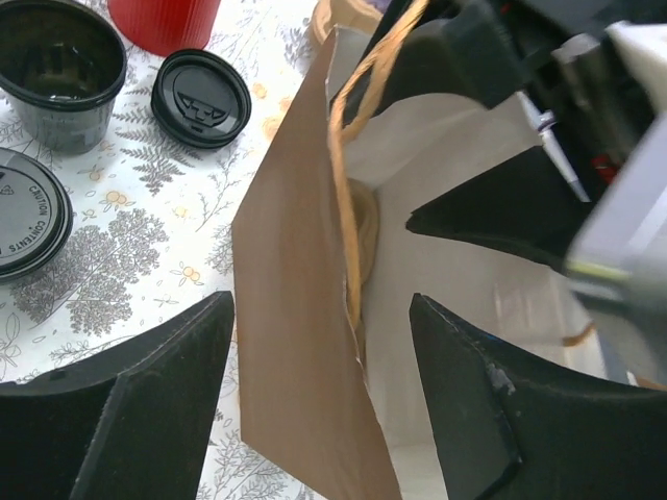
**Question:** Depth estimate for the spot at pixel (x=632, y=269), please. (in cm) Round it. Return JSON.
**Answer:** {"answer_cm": 6}

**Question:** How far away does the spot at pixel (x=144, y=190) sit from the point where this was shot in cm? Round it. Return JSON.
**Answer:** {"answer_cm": 39}

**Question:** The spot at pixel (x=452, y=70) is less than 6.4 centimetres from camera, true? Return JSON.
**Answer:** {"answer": false}

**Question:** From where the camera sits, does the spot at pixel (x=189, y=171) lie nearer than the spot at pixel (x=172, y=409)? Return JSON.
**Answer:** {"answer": false}

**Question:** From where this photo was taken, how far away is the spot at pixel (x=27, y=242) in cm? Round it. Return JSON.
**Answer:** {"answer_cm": 25}

